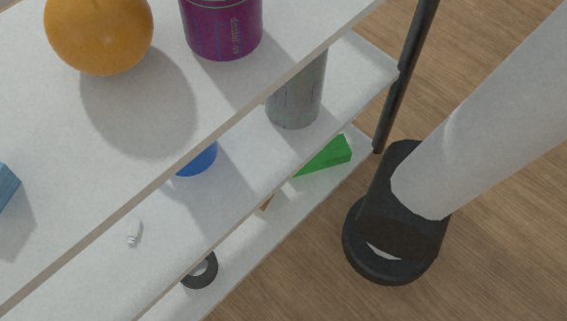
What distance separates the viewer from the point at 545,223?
744 millimetres

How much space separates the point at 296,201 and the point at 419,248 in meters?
0.215

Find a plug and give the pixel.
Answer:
(133, 231)

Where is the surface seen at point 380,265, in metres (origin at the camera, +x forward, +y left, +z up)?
(0.673, -0.126, -0.136)

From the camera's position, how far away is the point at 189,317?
0.658 meters

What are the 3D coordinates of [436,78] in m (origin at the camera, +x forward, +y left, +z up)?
(0.866, -0.258, 0.138)

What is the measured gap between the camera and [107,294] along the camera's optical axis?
48.7 centimetres

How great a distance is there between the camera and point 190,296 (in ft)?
2.202

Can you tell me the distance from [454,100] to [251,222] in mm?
392

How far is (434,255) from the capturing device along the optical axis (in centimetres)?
56.9

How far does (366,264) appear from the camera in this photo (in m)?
0.674

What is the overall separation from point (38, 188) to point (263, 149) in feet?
0.886

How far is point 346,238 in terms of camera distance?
2.271 feet

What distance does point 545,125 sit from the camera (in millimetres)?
360

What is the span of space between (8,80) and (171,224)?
0.211 meters
